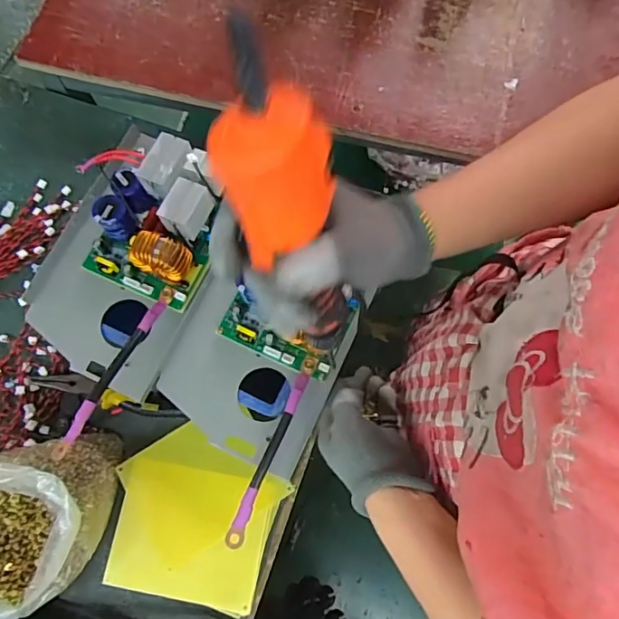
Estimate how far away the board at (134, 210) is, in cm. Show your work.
Edge pixels: (173, 136), (173, 310)
Actual size ≈ 18.0 cm
Size in the image = 310 − 136 = 174 px
Focal length ≈ 510 px
Distance = focal length × actual size ÷ size in the image = 510 × 18.0 ÷ 174 = 52.8 cm
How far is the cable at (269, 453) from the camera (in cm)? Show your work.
Edge pixels: (302, 372), (230, 549)
Actual size ≈ 18.5 cm
Size in the image = √((302 − 230)² + (549 − 372)²) = 191 px
Distance = focal length × actual size ÷ size in the image = 510 × 18.5 ÷ 191 = 49.4 cm
